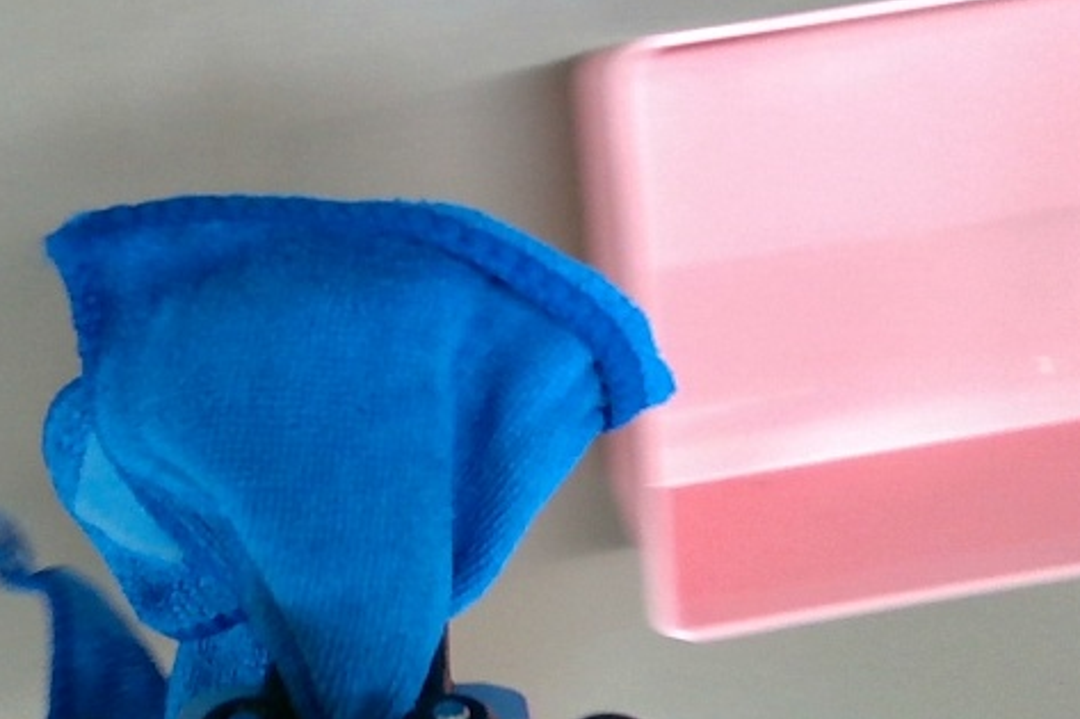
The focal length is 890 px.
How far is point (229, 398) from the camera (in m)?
0.156
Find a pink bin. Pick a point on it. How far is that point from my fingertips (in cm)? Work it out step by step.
Where the fingertips would meet: pixel (367, 644), depth: about 16.4 cm
Pink bin: pixel (868, 215), depth: about 40.5 cm
Ahead = object depth - fingertip depth = 40.5 - 16.4 = 24.1 cm
Right of the fingertips: about 21.5 cm
Down from the fingertips: about -10.9 cm
Straight-line distance = sqrt(ahead^2 + right^2 + down^2) = sqrt(24.1^2 + 21.5^2 + (-10.9)^2) = 34.1 cm
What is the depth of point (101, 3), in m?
0.356
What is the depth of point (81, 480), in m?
0.173
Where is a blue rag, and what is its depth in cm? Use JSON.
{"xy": [332, 405], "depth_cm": 15.4}
